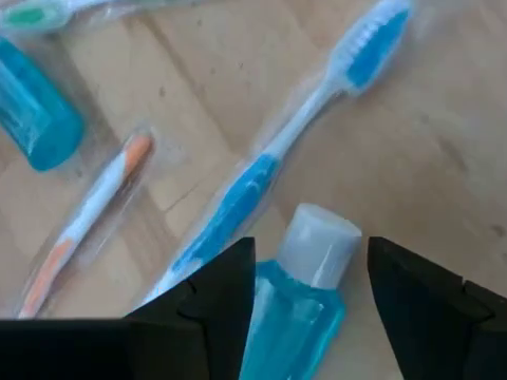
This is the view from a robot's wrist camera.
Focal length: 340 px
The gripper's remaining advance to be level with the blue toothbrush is 2.6 cm.
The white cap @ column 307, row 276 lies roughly 0.9 cm from the fingertips.
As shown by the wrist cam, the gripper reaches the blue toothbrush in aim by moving up.
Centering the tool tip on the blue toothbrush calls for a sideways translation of 1.1 cm left.
